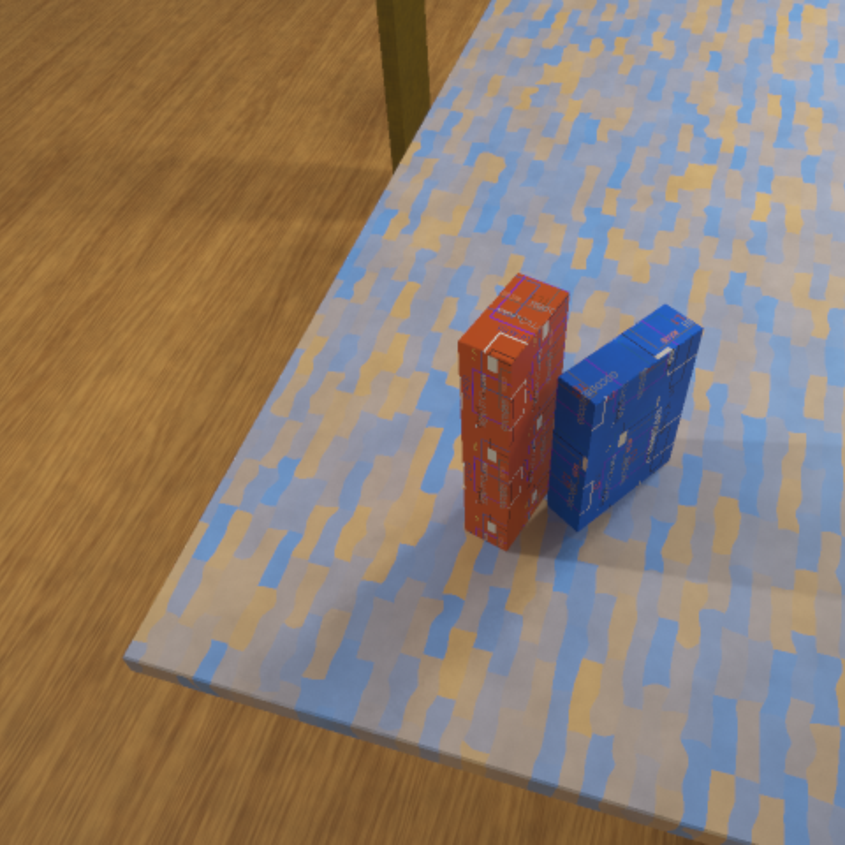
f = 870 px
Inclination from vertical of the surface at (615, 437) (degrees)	0
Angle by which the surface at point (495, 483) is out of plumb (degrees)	0
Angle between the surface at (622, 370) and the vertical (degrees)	89
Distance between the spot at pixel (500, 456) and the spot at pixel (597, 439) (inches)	3.3
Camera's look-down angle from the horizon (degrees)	50
